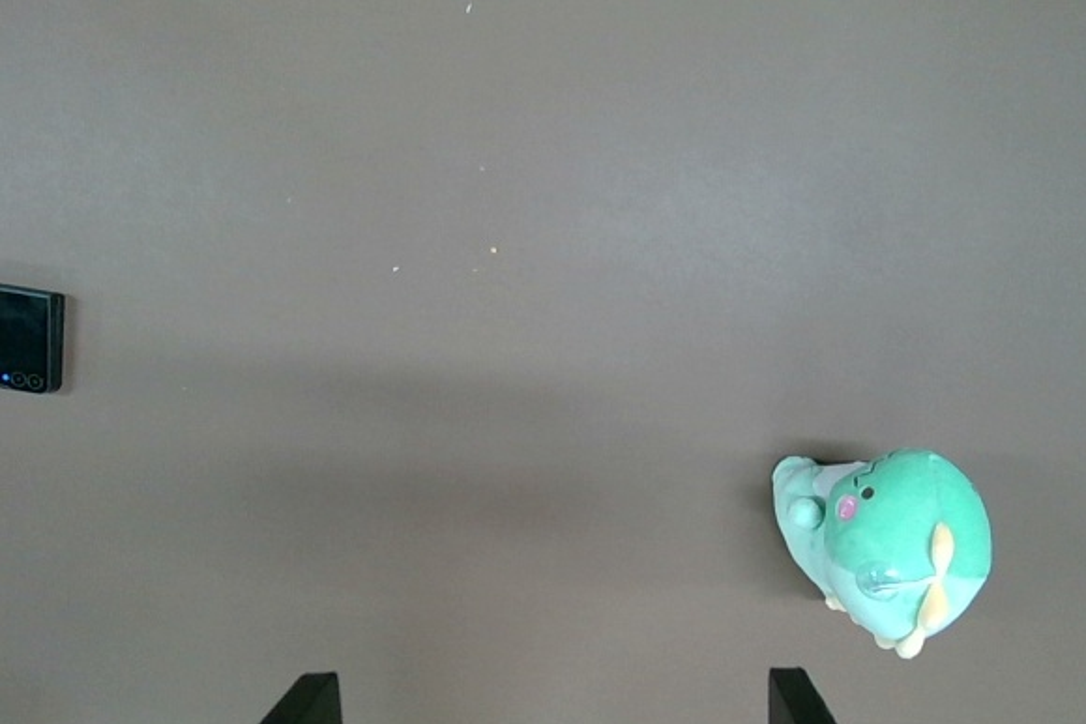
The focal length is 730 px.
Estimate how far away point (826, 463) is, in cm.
60.5
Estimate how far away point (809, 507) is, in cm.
51.5
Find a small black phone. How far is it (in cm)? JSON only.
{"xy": [30, 313], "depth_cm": 57.3}
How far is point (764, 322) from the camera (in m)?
0.585
